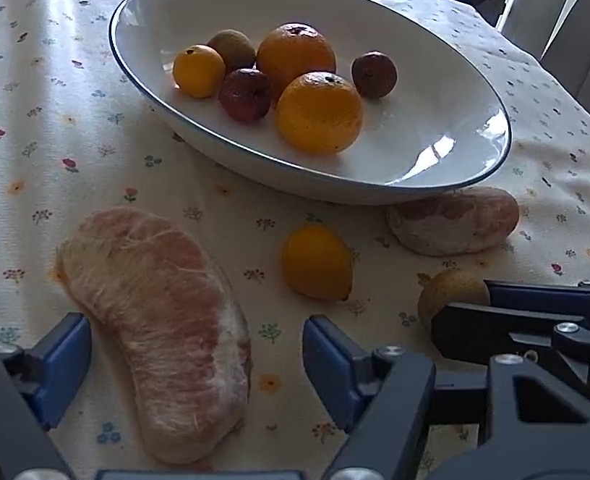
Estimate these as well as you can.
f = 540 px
Input: Is distance camera to the spot at pixel (202,138) smaller than 40cm? Reply YES or NO.
Output: YES
Input: From the camera's point of view, is the spot at pixel (187,222) or the spot at pixel (380,58) farther away?
Output: The spot at pixel (380,58)
Input: The spot at pixel (542,8) vs the spot at pixel (156,404), which is nearer the lens?
Output: The spot at pixel (156,404)
Input: Next, the distance between the spot at pixel (202,138) and the spot at pixel (531,219).
Output: Around 18.3cm
Input: What's the distance from my viewpoint to the spot at pixel (289,34)?
Output: Around 25.4cm
